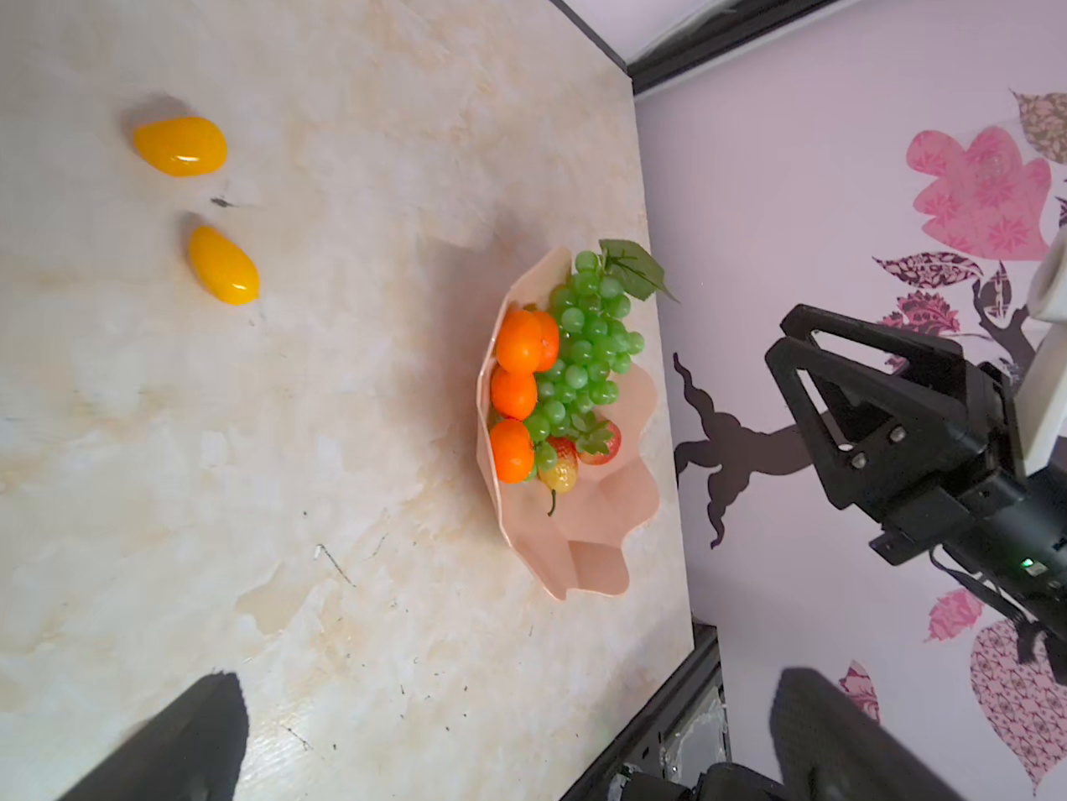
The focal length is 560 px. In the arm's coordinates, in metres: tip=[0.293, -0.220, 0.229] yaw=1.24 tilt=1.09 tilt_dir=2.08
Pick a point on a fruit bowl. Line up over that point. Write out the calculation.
Fruit bowl: at (571, 547)
Going straight down, the gripper lands at: (80, 617)
Offset right in the image ~ 0.322 m
Offset up in the image ~ 0.024 m
Image right, in the arm's axes = (cos(yaw), sin(yaw)) = (cos(1.24), sin(1.24)) = (0.325, 0.946)
Image up, in the arm's axes = (-sin(yaw), cos(yaw)) = (-0.946, 0.325)
Move = offset right * image right + offset up * image up = 0.322 * (0.325, 0.946) + 0.024 * (-0.946, 0.325) = (0.082, 0.312) m
New position = tip + move = (0.293, -0.220) + (0.082, 0.312) = (0.375, 0.092) m
Length of the move = sqrt(0.082**2 + 0.312**2) = 0.323 m
Lined up already (within 0.02 m)? 0.323 >= 0.02, so no
